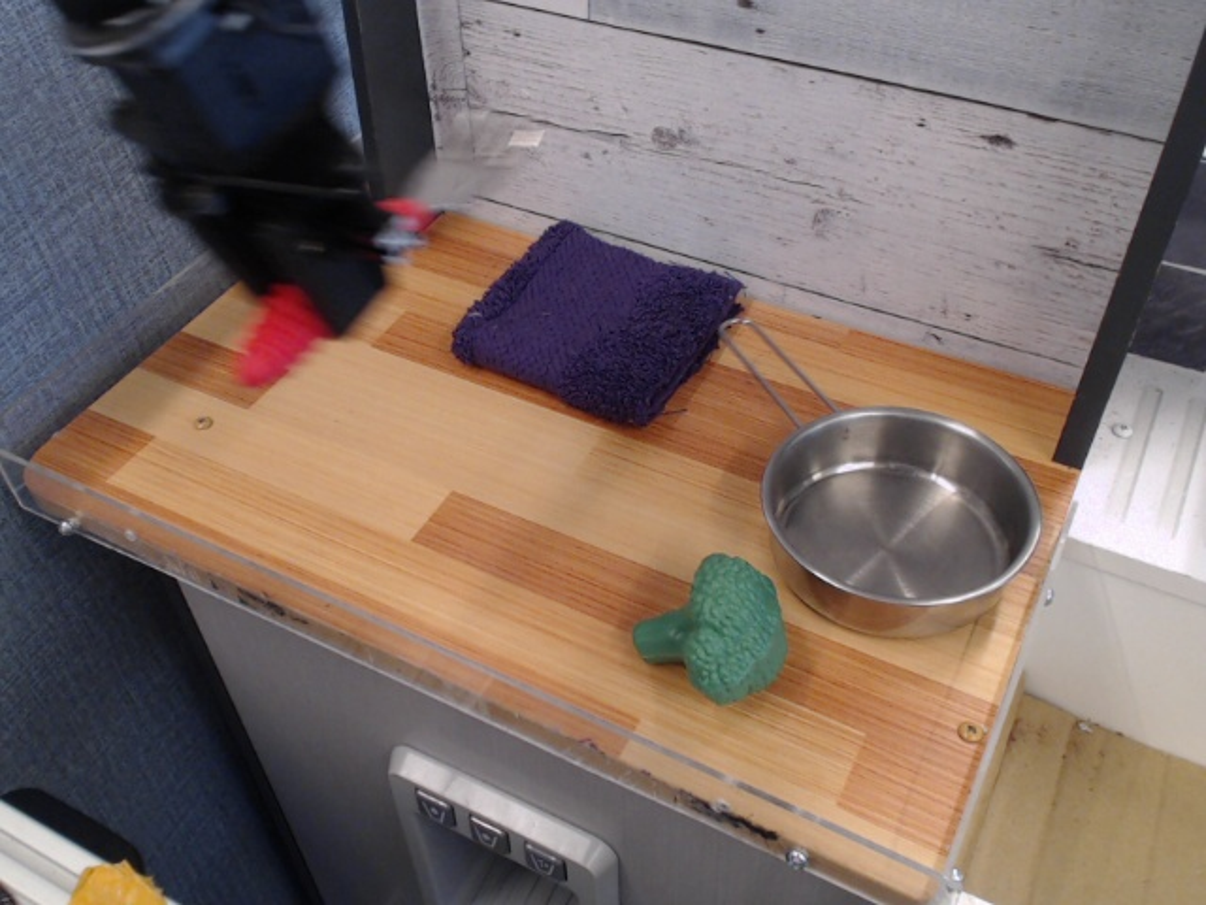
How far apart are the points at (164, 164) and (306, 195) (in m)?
0.067
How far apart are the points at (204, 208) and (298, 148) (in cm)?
4.6
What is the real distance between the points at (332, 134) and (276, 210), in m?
0.034
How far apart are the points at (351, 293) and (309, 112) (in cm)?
5.6
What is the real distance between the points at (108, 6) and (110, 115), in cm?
7.4
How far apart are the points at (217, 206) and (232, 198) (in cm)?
0.5
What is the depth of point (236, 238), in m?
0.346
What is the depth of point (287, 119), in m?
0.313
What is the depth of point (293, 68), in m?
0.309
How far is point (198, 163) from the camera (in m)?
0.312
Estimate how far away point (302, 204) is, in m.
0.312
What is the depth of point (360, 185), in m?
0.292
